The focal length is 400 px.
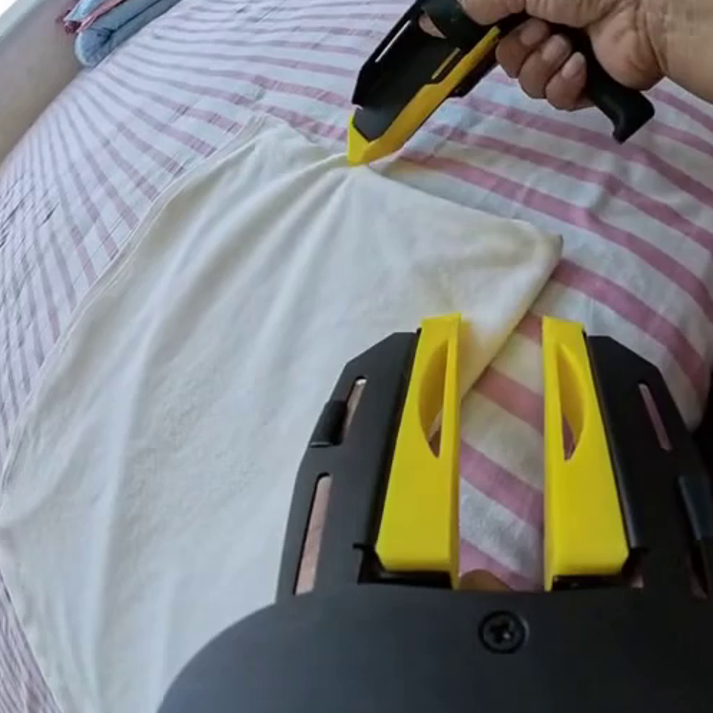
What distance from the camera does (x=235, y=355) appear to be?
421 millimetres

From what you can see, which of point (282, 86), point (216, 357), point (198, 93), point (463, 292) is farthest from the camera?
point (198, 93)

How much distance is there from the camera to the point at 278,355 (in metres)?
0.394

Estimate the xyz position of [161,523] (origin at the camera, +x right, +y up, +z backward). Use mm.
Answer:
(-216, -172, -398)

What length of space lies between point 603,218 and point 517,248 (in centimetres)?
9.4

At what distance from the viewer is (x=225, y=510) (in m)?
0.365

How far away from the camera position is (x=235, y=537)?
1.152ft

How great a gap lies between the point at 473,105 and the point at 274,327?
14.27 inches

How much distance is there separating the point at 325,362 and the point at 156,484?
0.791 feet

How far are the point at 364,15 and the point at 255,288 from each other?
685mm

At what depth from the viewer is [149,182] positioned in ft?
2.370

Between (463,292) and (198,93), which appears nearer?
(463,292)

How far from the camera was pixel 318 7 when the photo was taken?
0.799 metres

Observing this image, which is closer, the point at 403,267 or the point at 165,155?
the point at 403,267

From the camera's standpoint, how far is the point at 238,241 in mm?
487

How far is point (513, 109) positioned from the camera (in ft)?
1.329

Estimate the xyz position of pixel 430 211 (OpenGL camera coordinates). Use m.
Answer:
(0.068, 0.143, -0.378)

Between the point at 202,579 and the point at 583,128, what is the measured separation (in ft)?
2.004

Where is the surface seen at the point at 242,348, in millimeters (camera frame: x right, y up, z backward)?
(-118, 7, -420)

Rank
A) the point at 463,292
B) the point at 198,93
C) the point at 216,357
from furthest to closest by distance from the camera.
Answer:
the point at 198,93 > the point at 216,357 > the point at 463,292

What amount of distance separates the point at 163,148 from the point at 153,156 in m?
0.029

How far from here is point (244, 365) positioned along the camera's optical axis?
1.349 ft

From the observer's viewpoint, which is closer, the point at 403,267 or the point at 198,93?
the point at 403,267
